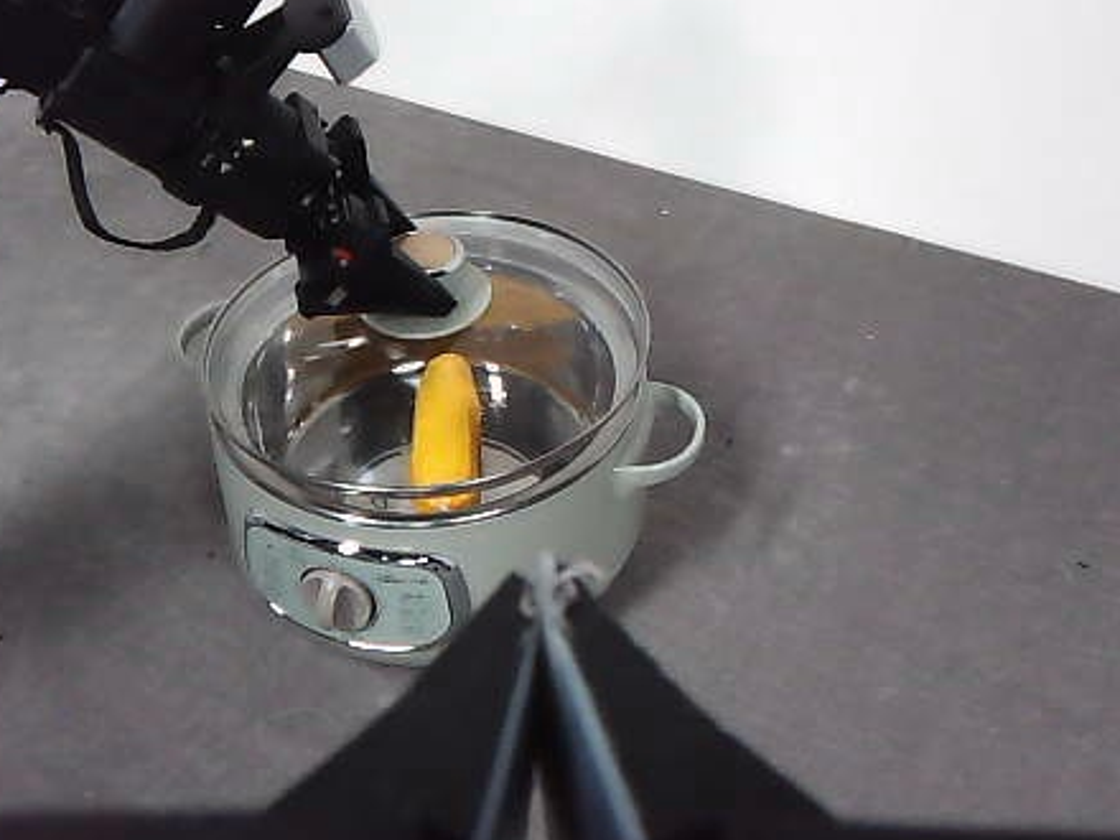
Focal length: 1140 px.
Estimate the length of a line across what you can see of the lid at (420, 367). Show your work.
Actual size ≈ 23.6 cm
Edge pixels: (207, 367), (642, 367)
Size in the image = 642 - 207 = 435 px
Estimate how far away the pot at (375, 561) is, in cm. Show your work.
Actual size ≈ 24.1 cm
Edge pixels: (226, 514), (647, 340)
Size in the image = sqrt((647 - 226)^2 + (514 - 340)^2) = 456 px
Depth = focal length * actual size / size in the image = 1140 * 24.1 / 456 = 60.2 cm
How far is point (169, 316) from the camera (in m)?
0.849
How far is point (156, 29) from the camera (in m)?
0.445
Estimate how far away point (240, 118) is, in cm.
48.1
